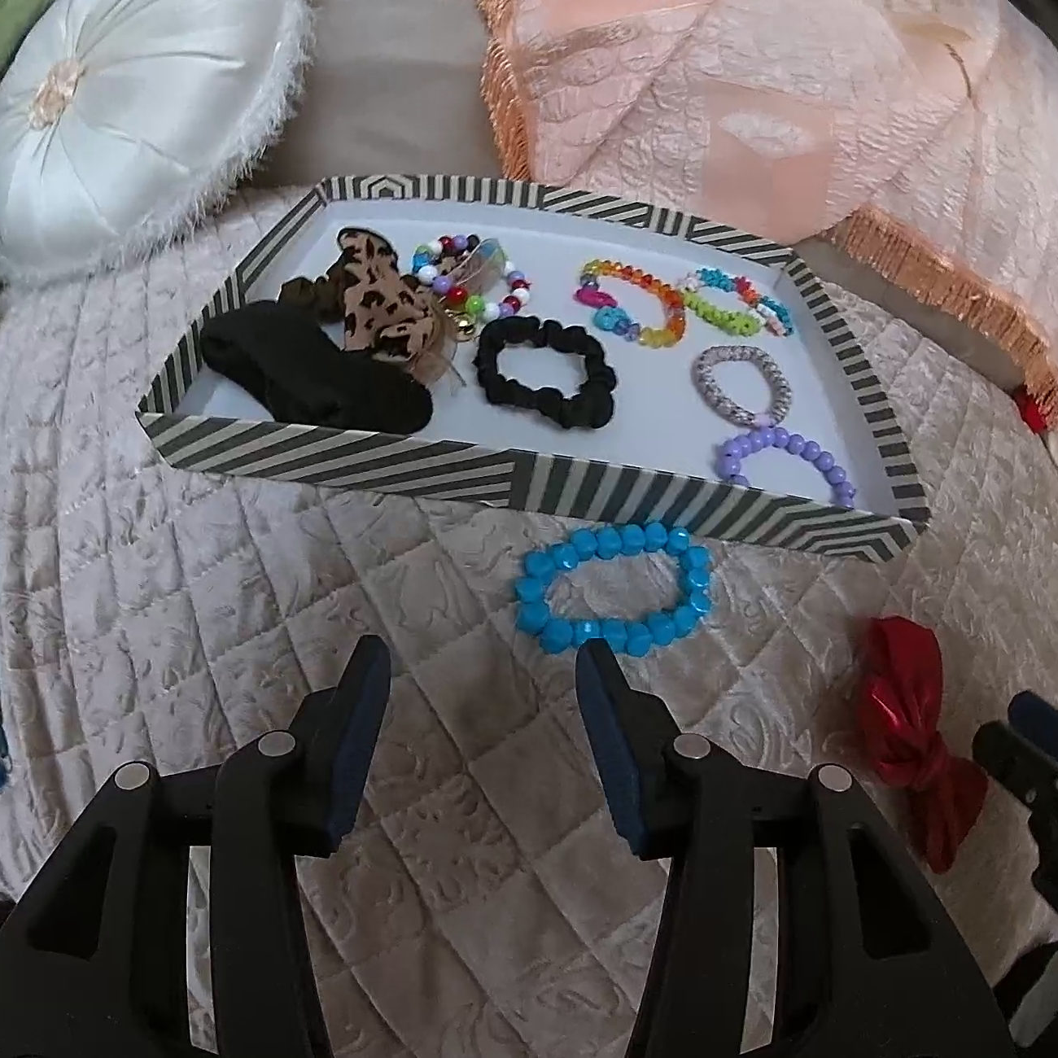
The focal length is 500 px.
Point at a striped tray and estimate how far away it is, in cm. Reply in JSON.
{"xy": [497, 475], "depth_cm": 16.1}
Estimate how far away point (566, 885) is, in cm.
11.6
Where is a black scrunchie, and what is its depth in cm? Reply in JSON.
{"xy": [588, 409], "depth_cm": 19.3}
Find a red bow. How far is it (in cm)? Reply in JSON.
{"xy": [891, 655], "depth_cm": 13.6}
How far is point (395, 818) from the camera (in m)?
0.125
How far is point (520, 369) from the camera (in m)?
0.216
